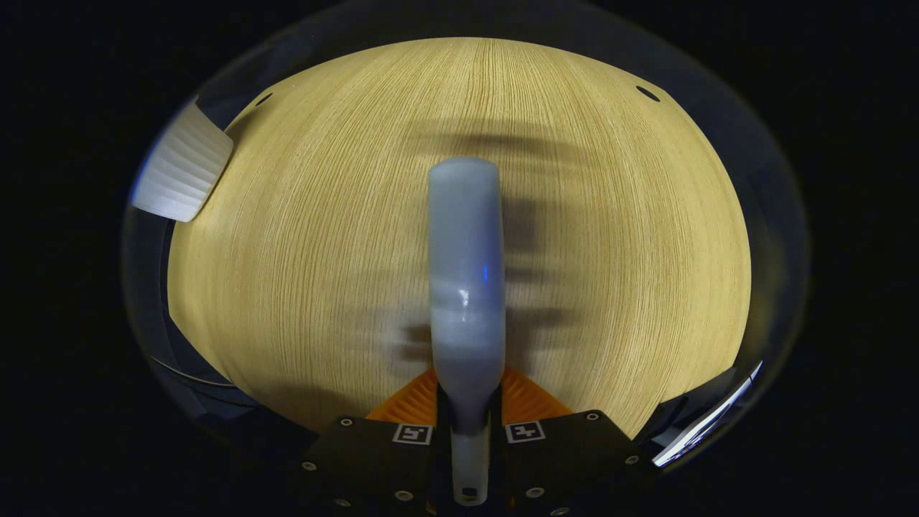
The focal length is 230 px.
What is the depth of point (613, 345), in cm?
13.2
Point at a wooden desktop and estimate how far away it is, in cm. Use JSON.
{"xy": [301, 237], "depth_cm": 14.4}
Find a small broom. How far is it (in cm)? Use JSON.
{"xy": [465, 280], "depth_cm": 9.5}
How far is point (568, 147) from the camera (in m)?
0.150
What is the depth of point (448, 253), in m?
0.097
